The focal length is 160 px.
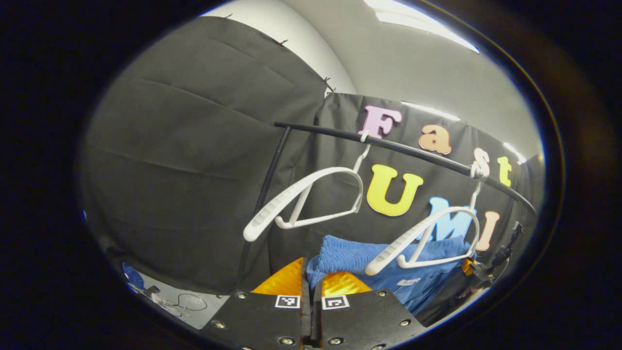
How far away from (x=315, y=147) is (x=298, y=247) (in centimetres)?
76.6

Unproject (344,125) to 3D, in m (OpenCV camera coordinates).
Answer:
(0.255, -0.442, 1.077)

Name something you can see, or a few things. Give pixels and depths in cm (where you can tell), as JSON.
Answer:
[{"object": "black metal clothes rail", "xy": [413, 153], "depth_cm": 23.5}, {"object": "blue corduroy jacket", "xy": [353, 256]}, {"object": "small white tag", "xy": [408, 282]}]

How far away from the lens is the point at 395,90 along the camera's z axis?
214.5cm

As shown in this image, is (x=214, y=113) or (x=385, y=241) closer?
(x=214, y=113)

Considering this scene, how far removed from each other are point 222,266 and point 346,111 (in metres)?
1.543

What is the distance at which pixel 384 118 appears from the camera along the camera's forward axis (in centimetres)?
98.6

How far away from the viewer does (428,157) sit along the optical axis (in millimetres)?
217

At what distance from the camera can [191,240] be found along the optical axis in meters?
0.575

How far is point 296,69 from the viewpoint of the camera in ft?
2.958

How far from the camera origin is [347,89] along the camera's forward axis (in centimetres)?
226.6

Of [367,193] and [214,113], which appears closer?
[214,113]

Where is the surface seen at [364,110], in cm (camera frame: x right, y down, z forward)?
(42.6, -60.1, 106.0)

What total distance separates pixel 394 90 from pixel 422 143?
2241mm

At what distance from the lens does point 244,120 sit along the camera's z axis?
0.733 metres

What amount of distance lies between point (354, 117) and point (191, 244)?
1446 mm

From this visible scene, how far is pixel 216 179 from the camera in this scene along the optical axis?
0.680 metres

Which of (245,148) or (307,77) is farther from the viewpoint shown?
(307,77)
